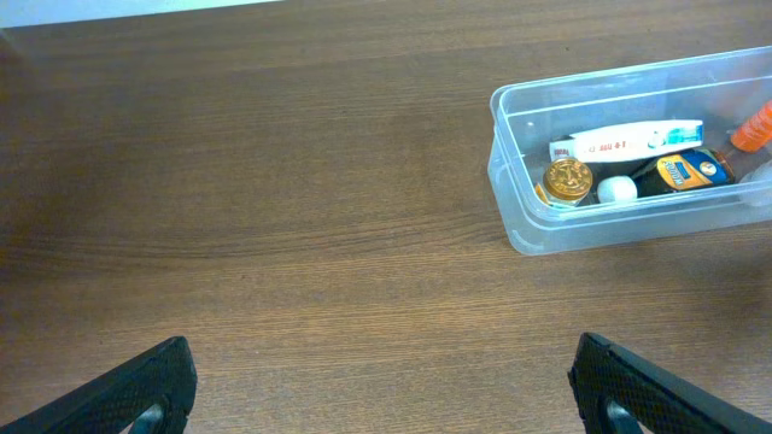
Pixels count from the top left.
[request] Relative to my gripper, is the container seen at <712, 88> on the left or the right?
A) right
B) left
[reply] A
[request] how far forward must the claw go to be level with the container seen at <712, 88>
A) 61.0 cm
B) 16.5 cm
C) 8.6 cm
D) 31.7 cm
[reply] D
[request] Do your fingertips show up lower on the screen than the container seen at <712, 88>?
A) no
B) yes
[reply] B
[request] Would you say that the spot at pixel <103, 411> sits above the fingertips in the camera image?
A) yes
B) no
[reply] B
